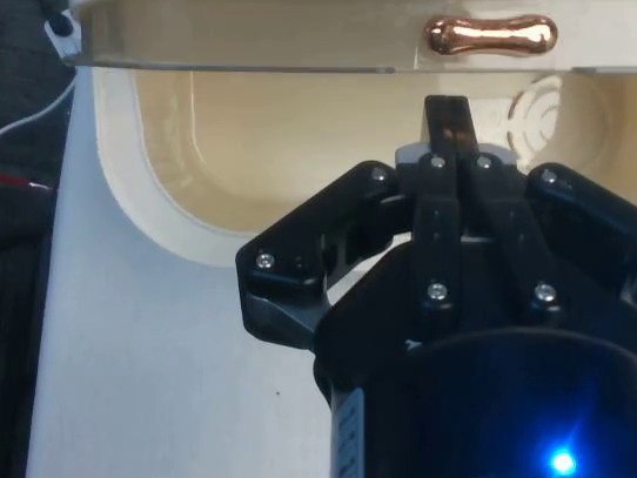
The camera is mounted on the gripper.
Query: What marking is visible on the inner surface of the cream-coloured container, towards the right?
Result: Curved, concentric ring-like lines are visible there.
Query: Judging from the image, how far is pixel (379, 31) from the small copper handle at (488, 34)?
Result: 39mm.
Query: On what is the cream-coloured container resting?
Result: The container is resting on a pale, light grey surface.
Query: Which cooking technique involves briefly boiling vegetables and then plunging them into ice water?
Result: Blanching
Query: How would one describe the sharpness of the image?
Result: Slightly soft and grainy
